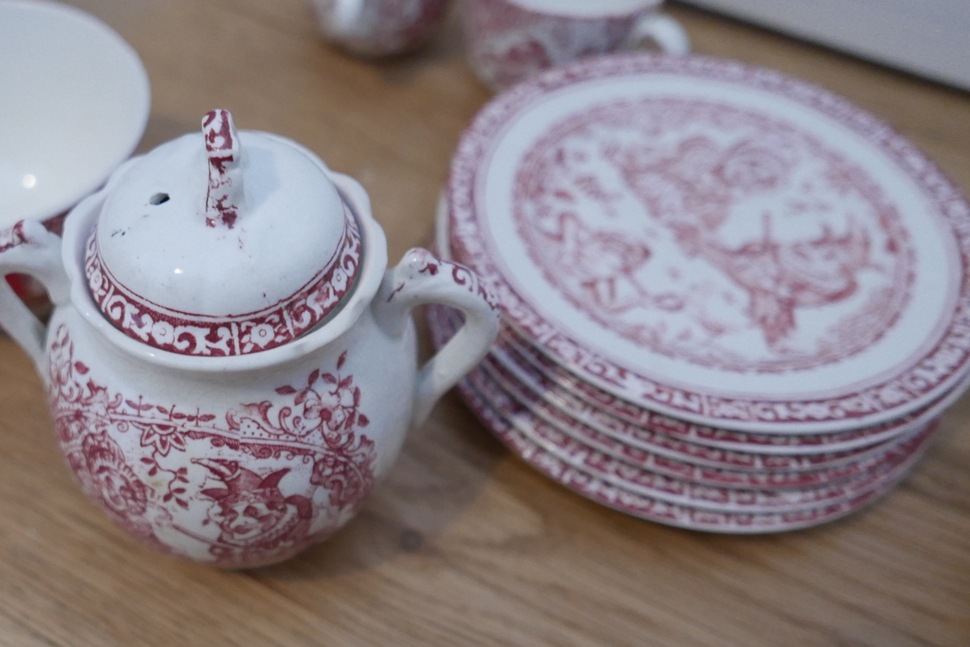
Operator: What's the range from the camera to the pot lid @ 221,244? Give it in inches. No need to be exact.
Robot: About 11 in from the camera.
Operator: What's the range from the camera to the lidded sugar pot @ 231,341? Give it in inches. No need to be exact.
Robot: About 11 in from the camera.
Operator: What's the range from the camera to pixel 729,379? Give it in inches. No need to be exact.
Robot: About 15 in from the camera.
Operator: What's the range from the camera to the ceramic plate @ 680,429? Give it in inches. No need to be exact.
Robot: About 14 in from the camera.
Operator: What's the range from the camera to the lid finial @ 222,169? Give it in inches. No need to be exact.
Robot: About 11 in from the camera.
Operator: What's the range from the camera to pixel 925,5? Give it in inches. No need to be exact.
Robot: About 21 in from the camera.
